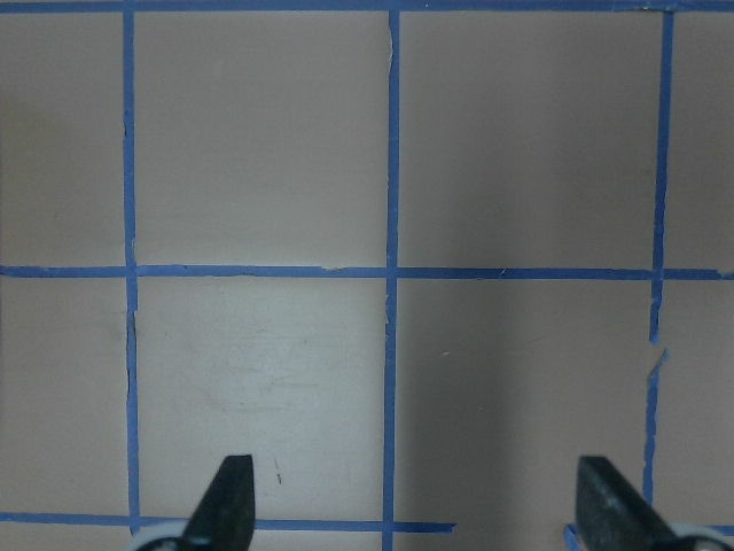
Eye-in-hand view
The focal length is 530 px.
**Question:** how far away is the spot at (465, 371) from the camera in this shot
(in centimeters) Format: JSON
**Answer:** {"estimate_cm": 49.2}

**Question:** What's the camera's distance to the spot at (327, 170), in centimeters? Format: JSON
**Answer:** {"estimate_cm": 48.5}

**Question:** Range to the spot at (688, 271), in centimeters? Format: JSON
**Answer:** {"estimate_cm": 48.4}

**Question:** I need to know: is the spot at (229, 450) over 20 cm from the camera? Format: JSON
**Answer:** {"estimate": true}

